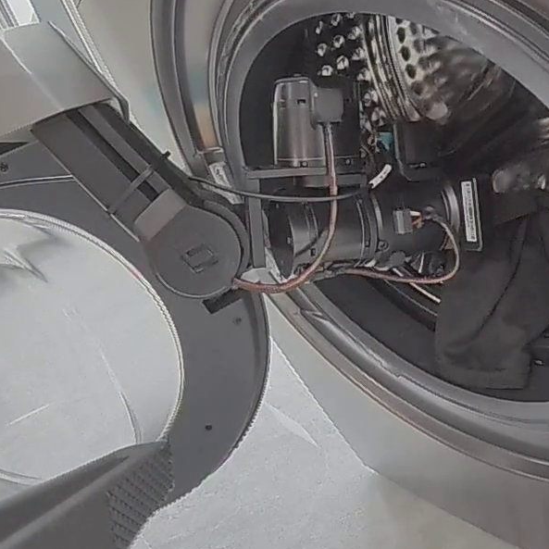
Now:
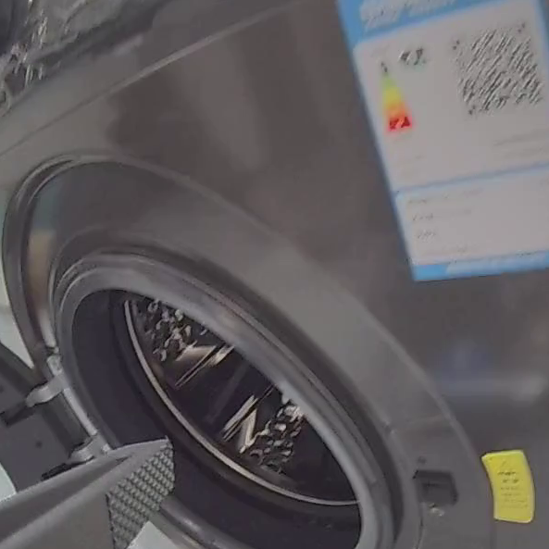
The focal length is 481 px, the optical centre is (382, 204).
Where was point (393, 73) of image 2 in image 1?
out of view
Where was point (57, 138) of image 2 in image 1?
out of view
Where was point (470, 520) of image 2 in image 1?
out of view
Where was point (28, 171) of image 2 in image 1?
out of view
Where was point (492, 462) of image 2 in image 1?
out of view
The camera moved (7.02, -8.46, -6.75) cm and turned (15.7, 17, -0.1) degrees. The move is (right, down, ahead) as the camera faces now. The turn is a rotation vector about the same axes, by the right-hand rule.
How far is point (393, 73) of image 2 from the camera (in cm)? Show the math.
In image 1: out of view, so can't triangulate
Depth by eye ≈ 16.2 cm
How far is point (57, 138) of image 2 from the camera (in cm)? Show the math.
In image 1: out of view, so can't triangulate
Depth by eye ≈ 25.1 cm
